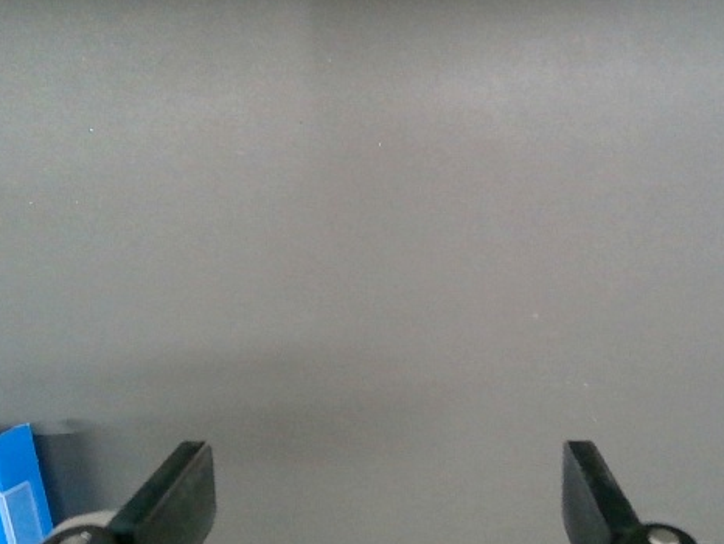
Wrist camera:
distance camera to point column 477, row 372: 58.4 centimetres
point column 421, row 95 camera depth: 54.4 centimetres
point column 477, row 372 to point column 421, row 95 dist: 26.9 centimetres
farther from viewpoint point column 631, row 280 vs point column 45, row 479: point column 45, row 479
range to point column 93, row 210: 59.0 centimetres
